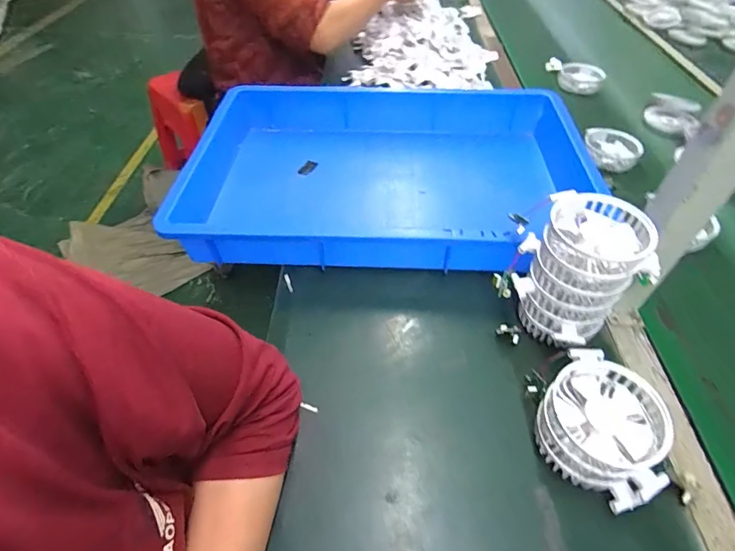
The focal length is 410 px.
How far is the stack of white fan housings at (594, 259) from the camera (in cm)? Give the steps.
Edge pixels: (582, 192), (582, 346)
Physical size ≈ 16.4 cm
Size in pixels = 346 − 192 = 154 px
Distance from the camera = focal length × physical size / size in pixels = 410 × 16.4 / 154 = 43.7 cm
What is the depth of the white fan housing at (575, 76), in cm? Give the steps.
Edge pixels: (544, 65), (605, 78)
Physical size ≈ 13.7 cm
Size in pixels = √((605 − 544)² + (78 − 65)²) = 62 px
Distance from the camera = focal length × physical size / size in pixels = 410 × 13.7 / 62 = 90.6 cm
